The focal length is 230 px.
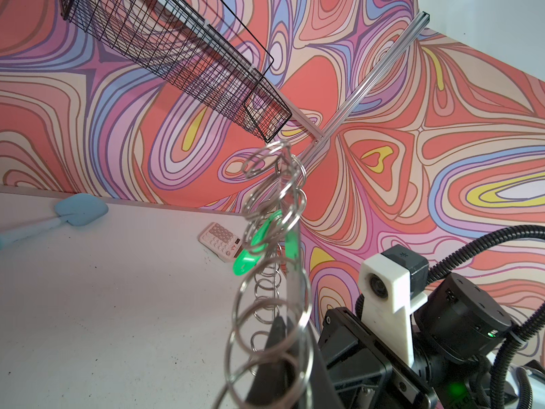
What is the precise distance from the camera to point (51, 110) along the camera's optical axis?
1.517ft

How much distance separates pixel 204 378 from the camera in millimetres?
467

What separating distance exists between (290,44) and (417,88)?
46.5 centimetres

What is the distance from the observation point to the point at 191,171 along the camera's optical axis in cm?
73.5

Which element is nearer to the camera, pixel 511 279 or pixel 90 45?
pixel 90 45

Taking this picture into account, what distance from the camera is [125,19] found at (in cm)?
42.3

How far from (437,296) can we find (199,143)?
2.121 feet

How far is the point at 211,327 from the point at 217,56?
582 millimetres

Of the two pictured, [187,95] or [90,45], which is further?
[187,95]

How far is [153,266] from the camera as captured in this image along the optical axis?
565 mm

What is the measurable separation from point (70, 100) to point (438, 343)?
67.8 centimetres

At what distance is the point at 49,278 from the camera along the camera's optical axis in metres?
0.426

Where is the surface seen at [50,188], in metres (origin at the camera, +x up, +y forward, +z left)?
(0.033, 0.553, 0.495)

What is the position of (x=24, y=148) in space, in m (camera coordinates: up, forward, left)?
(0.102, 0.480, 0.478)

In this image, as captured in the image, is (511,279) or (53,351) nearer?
(53,351)

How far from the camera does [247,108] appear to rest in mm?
645

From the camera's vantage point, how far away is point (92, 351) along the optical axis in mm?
394
